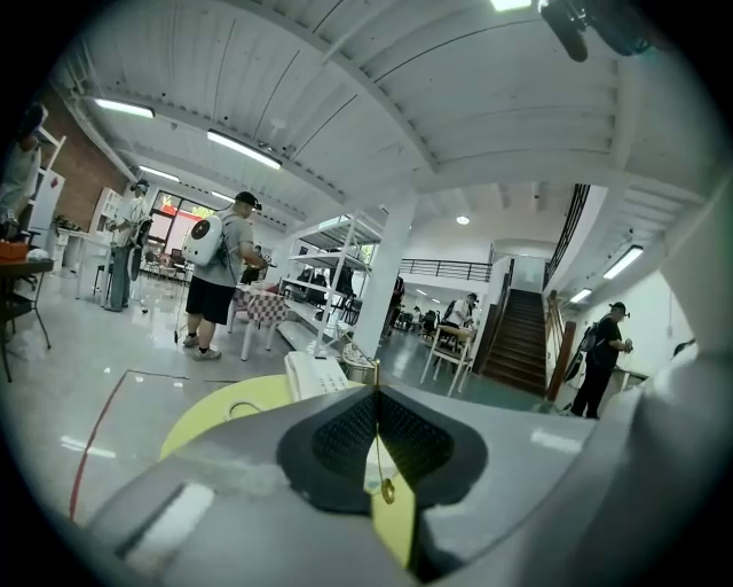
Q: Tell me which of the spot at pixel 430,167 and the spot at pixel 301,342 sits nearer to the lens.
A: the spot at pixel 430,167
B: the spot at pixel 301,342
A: A
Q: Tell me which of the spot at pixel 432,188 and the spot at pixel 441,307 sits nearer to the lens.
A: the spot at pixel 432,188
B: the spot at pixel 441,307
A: A
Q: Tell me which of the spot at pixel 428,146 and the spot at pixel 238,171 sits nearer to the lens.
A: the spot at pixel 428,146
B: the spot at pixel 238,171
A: A
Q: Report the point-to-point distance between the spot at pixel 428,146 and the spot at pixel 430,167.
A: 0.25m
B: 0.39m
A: A
